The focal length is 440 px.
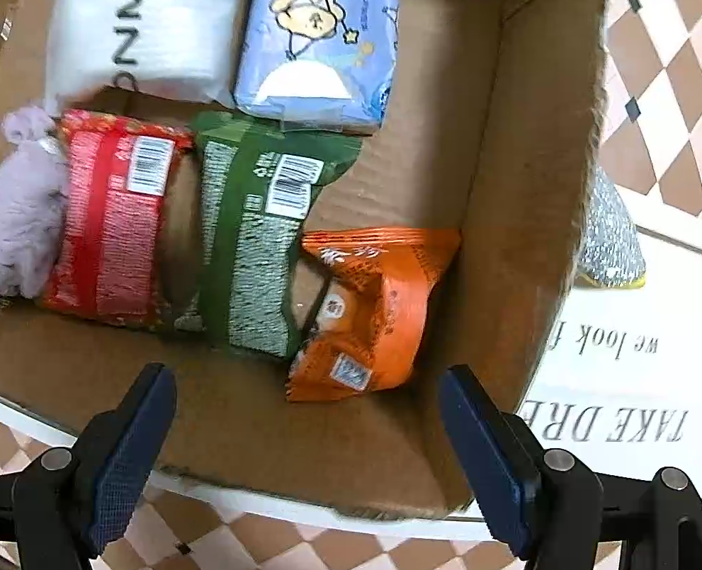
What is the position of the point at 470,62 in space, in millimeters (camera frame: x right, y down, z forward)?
(68, -119, 210)

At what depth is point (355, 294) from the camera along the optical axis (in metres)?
0.207

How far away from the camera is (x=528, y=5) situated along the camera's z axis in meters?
0.166

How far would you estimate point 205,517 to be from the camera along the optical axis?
0.274 metres

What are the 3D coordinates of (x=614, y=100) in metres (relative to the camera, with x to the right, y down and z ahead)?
(0.172, -0.112, 0.223)

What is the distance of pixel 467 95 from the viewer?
0.703 feet

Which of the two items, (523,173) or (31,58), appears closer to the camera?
(523,173)

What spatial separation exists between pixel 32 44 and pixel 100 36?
0.356 ft

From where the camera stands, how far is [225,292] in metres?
0.187

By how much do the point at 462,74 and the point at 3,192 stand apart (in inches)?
10.19

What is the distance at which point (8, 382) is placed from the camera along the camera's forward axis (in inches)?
5.37

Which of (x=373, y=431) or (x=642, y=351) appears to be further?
(x=642, y=351)

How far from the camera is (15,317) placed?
0.187 m

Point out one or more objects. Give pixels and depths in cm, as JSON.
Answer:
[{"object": "white pillow pack", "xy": [154, 2], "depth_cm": 14.7}, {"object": "red packet", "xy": [118, 236], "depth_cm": 19.6}, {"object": "blue tissue pack", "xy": [320, 30], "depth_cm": 18.2}, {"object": "silver packet", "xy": [607, 229], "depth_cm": 21.2}, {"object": "lilac plush cloth", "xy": [23, 214], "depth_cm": 18.1}, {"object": "orange packet", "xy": [373, 306], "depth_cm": 19.4}]

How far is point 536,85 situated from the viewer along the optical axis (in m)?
0.159

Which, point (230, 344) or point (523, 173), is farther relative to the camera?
point (230, 344)

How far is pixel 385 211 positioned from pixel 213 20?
0.423 feet
